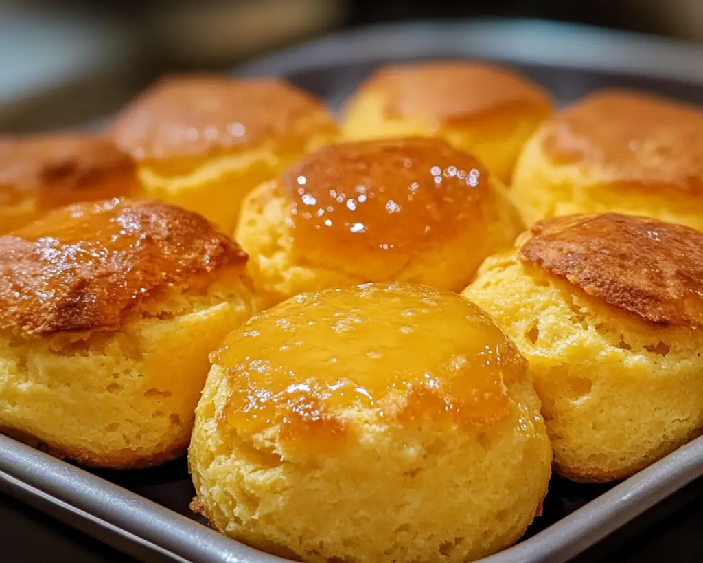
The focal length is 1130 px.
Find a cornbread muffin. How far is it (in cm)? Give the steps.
Location: (374, 218)
Edges: (235, 235), (509, 203)
Apparent span = sqrt((509 - 235)^2 + (235 - 203)^2) = 276 px
Actual span: about 6.8 cm
Distance from the camera = focal length * actual span / apparent span = 1130 * 6.8 / 276 = 27.8 cm
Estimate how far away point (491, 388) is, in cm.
23.1
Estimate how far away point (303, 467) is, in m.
0.223
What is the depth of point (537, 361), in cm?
24.8
